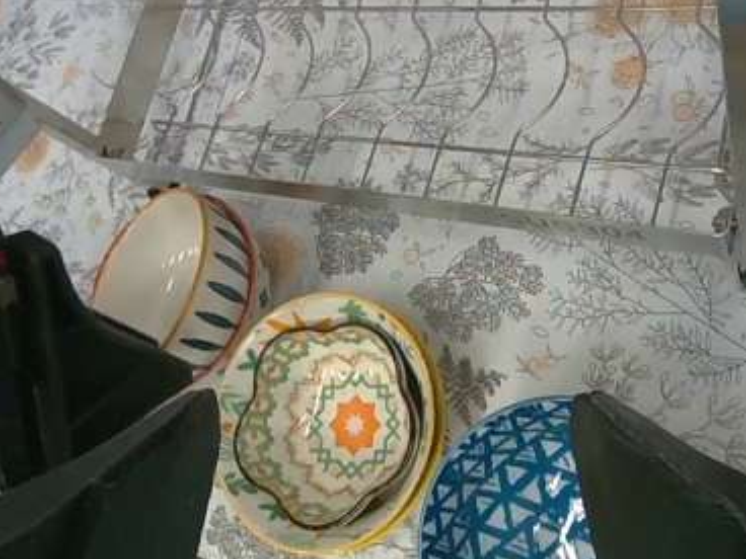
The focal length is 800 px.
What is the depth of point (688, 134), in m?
0.40
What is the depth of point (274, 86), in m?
0.53
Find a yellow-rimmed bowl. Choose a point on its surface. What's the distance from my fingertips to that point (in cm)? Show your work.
Where the fingertips would meet: pixel (390, 359), depth ≈ 14.9 cm
Yellow-rimmed bowl: pixel (327, 310), depth ≈ 39.0 cm
Forward = object depth - fingertip depth = 39.0 - 14.9 = 24.1 cm
Right of the fingertips ≈ -3.2 cm
Down from the fingertips ≈ 0.6 cm
Straight-line distance = √(forward² + right² + down²) = √(24.1² + (-3.2)² + 0.6²) = 24.3 cm
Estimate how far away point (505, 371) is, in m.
0.41
